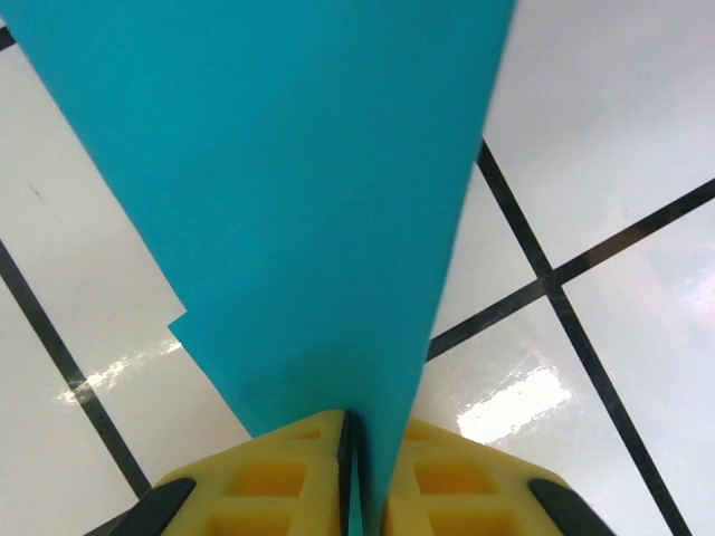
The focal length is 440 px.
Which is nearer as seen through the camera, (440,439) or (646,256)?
(440,439)

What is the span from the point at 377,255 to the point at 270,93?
0.040 metres

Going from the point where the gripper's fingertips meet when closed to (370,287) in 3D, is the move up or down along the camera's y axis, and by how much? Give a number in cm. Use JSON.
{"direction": "up", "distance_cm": 3.1}

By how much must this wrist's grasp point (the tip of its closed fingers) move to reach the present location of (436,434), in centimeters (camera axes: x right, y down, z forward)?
(1.3, -0.5, -1.6)

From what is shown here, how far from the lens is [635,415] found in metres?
0.100

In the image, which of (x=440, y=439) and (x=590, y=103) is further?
(x=590, y=103)

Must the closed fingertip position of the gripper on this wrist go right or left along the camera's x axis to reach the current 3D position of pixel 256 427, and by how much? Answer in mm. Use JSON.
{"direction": "left", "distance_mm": 23}

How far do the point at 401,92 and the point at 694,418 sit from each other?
0.099 meters

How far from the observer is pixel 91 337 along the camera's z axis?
0.094 meters

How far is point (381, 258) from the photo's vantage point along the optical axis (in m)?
0.092

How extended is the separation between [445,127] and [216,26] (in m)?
0.051

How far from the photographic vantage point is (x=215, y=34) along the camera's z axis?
0.293ft

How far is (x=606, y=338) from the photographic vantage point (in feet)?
0.325

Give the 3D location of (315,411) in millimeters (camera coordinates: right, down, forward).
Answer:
(-9, 30, 95)

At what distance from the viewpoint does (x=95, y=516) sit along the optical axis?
0.096 metres

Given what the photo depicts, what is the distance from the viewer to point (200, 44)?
89 millimetres

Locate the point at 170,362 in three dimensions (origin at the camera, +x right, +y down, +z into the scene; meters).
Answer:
(-0.040, 0.020, 0.095)

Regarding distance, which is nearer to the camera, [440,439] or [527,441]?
[440,439]

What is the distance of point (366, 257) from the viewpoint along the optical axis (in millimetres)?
92

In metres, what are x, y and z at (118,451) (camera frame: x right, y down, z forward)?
(-0.051, 0.039, 0.095)

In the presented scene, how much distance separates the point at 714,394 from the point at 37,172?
0.158m

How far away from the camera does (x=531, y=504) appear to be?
0.185 ft

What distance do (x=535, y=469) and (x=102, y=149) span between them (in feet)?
0.330

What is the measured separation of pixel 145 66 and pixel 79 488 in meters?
0.091

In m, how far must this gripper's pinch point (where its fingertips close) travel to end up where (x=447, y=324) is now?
0.029
